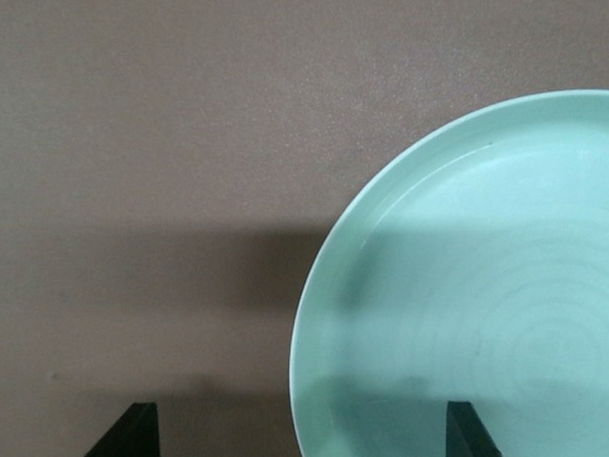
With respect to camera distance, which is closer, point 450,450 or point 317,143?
point 450,450

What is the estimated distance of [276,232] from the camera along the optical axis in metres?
0.18

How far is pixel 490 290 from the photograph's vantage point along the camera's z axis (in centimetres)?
16.8

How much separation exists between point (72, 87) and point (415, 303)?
0.14 meters

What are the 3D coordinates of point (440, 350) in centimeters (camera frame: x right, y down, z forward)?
(4.8, 4.3, 17.2)

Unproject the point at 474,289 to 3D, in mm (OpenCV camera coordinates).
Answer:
(60, 22, 169)

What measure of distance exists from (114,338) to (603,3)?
0.686 ft

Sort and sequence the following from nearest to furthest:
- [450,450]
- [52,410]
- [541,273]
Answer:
[450,450] < [541,273] < [52,410]

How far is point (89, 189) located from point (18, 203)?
0.091ft

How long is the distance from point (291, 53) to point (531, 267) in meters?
0.11

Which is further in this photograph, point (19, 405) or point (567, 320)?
point (19, 405)

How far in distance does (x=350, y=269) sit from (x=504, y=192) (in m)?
0.06

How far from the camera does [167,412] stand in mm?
186

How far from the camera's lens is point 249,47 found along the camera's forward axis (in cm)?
17.2

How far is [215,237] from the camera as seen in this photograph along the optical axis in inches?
7.04

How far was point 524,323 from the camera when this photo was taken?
0.549ft

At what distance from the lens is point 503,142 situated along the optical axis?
0.16 meters

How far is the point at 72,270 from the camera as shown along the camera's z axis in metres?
0.19

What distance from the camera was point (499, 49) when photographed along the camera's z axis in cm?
16.3

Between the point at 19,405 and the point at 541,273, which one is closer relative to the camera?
the point at 541,273

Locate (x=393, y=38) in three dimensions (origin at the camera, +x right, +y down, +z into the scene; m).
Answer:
(0.031, -0.065, 0.166)

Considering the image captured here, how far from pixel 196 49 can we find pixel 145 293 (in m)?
0.09

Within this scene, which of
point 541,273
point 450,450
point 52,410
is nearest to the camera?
point 450,450
